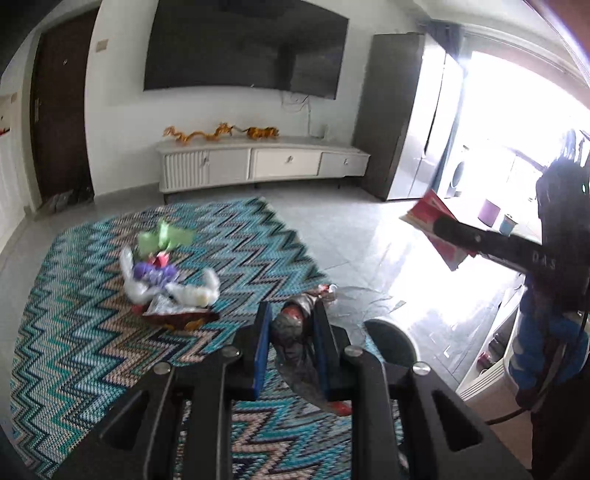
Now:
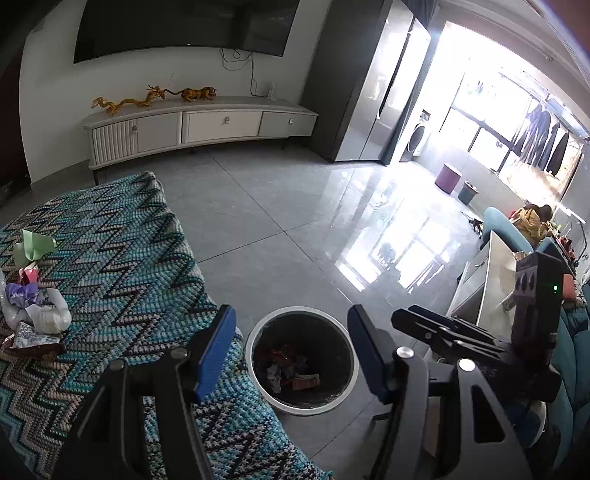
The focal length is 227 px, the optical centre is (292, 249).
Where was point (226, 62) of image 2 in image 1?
[285, 104]
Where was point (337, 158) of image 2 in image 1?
[389, 196]
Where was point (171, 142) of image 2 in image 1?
[239, 176]
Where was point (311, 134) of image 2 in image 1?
[364, 174]
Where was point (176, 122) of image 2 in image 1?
[244, 158]
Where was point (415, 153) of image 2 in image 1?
[458, 189]
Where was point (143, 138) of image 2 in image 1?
[214, 170]
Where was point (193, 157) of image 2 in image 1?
[259, 192]
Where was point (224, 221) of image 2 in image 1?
hidden
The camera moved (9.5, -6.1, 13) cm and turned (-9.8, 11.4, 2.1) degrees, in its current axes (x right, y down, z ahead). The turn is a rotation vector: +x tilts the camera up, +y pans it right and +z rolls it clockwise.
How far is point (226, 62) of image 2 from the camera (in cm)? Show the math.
In image 1: (285, 104)
Lens distortion: too large to triangulate
Depth by eye: about 120.9 cm
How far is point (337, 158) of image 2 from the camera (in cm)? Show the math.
In image 1: (389, 196)
Lens distortion: too large to triangulate
Depth by eye: about 188.8 cm
